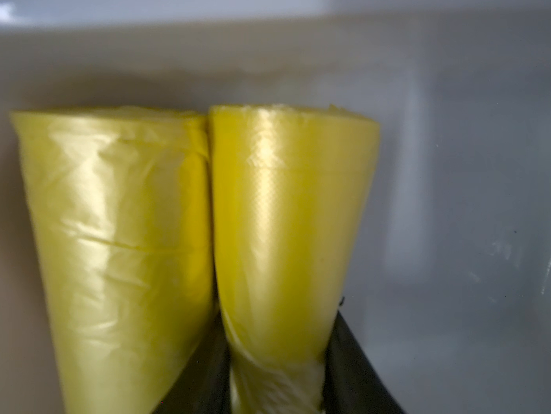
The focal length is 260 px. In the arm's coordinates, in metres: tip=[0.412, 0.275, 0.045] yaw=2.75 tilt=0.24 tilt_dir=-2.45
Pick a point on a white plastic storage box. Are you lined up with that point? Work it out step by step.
White plastic storage box: pixel (481, 138)
Going straight down, the gripper lands at: (268, 277)
Gap right in the image ≈ 0.091 m
Gap up in the image ≈ 0.059 m
Image right, in the arm's axes = (cos(yaw), sin(yaw)) = (cos(2.75), sin(2.75)) = (-0.924, 0.382)
Image up, in the arm's axes = (-sin(yaw), cos(yaw)) = (-0.382, -0.924)
Move = gap right * image right + gap up * image up = 0.091 * (-0.924, 0.382) + 0.059 * (-0.382, -0.924) = (-0.107, -0.020) m
New position = tip + move = (0.412, 0.275) + (-0.107, -0.020) = (0.305, 0.255) m
Length of the move = sqrt((-0.107)^2 + (-0.020)^2) = 0.109 m
Lined up (within 0.02 m)? 0.109 >= 0.02, so no
